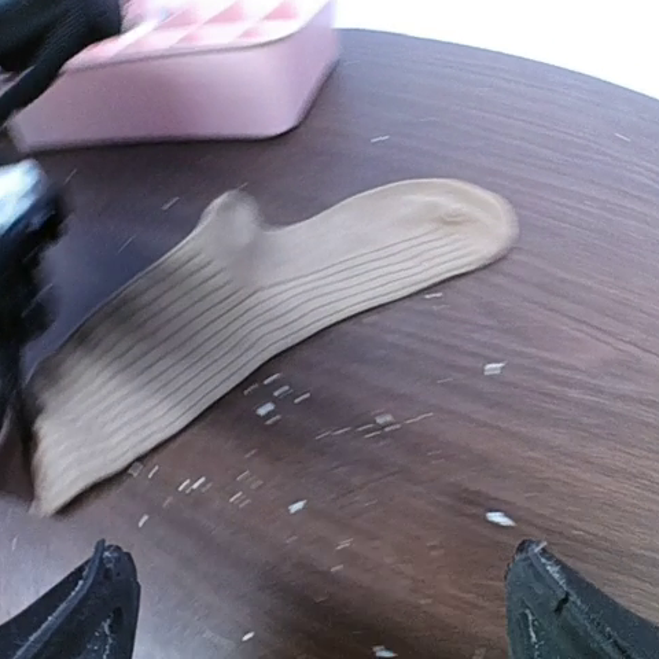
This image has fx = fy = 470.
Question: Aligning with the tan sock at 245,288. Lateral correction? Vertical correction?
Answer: 0.037 m to the left, 0.009 m up.

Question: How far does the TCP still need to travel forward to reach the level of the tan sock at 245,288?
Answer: 0.164 m.

